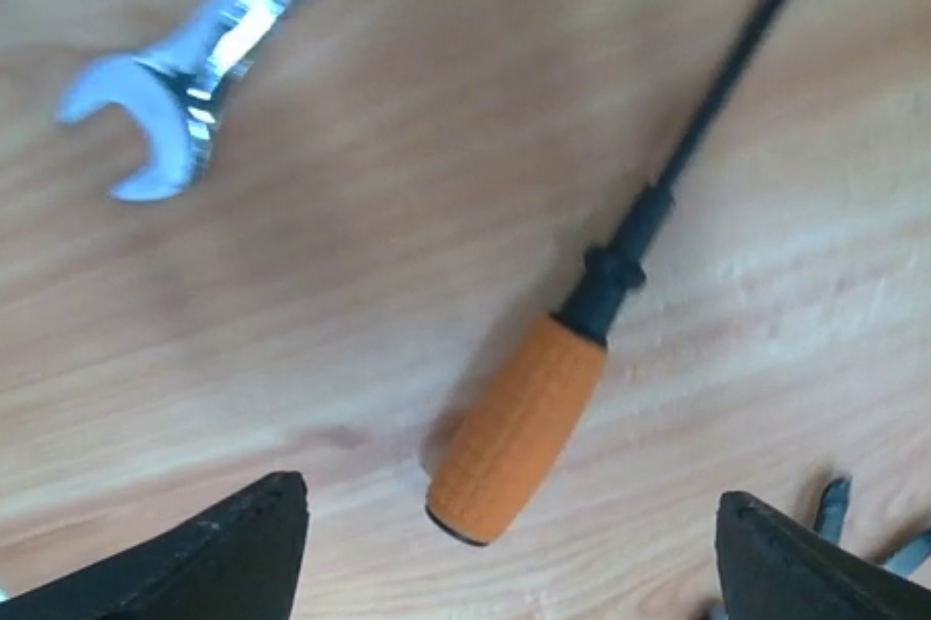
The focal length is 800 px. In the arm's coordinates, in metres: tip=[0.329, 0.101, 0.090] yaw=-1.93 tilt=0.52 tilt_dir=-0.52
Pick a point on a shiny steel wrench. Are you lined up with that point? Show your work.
Shiny steel wrench: at (174, 84)
Spot straight below the gripper: (491, 382)
Offset right in the picture: about -0.074 m
Offset up in the picture: about 0.073 m
Picture right, in the arm's axes = (cos(yaw), sin(yaw)) = (cos(-1.93), sin(-1.93)) = (-0.352, -0.936)
Picture up, in the arm's axes = (-sin(yaw), cos(yaw)) = (0.936, -0.352)
Move = offset right * picture right + offset up * picture up = -0.074 * (-0.352, -0.936) + 0.073 * (0.936, -0.352) = (0.094, 0.044) m
New position = tip + move = (0.329, 0.101) + (0.094, 0.044) = (0.423, 0.145) m
Length of the move = sqrt(0.094^2 + 0.044^2) = 0.104 m
Lined up (within 0.02 m)? 0.104 >= 0.02, so no
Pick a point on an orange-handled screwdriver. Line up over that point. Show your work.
Orange-handled screwdriver: at (514, 432)
Spot straight below the gripper: (491, 382)
Offset right in the picture: about 0.005 m
Offset up in the picture: about -0.011 m
Picture right, in the arm's axes = (cos(yaw), sin(yaw)) = (cos(-1.93), sin(-1.93)) = (-0.352, -0.936)
Picture up, in the arm's axes = (-sin(yaw), cos(yaw)) = (0.936, -0.352)
Move = offset right * picture right + offset up * picture up = 0.005 * (-0.352, -0.936) + (-0.011) * (0.936, -0.352) = (-0.012, -0.001) m
New position = tip + move = (0.329, 0.101) + (-0.012, -0.001) = (0.317, 0.100) m
Length of the move = sqrt((-0.012)^2 + (-0.001)^2) = 0.012 m
Lined up before moving (within 0.02 m)? 0.012 < 0.02, so yes
